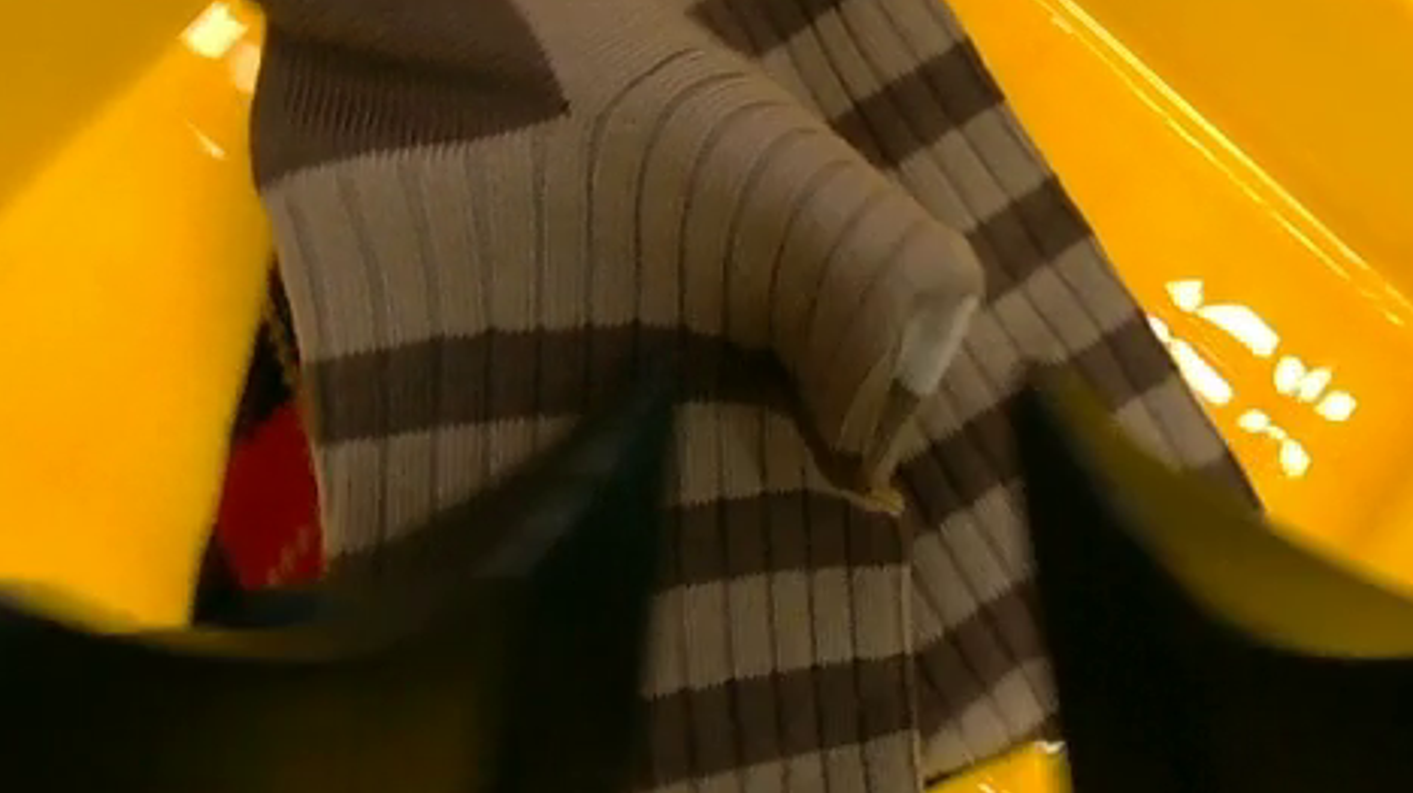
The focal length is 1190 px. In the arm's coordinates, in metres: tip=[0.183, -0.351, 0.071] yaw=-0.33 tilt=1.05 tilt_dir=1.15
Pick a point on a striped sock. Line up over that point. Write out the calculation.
Striped sock: pixel (842, 652)
Spot straight below the gripper: (841, 397)
Gap right in the picture ~ 0.002 m
Gap up in the picture ~ -0.033 m
Picture right, in the arm's axes = (cos(yaw), sin(yaw)) = (cos(-0.33), sin(-0.33)) = (0.946, -0.324)
Picture up, in the arm's axes = (-sin(yaw), cos(yaw)) = (0.324, 0.946)
Move = gap right * picture right + gap up * picture up = 0.002 * (0.946, -0.324) + (-0.033) * (0.324, 0.946) = (-0.009, -0.032) m
Target = tip + move = (0.183, -0.351) + (-0.009, -0.032) = (0.174, -0.383) m
Distance to move = sqrt((-0.009)**2 + (-0.032)**2) = 0.033 m
Already lined up (within 0.02 m)? 0.033 >= 0.02, so no
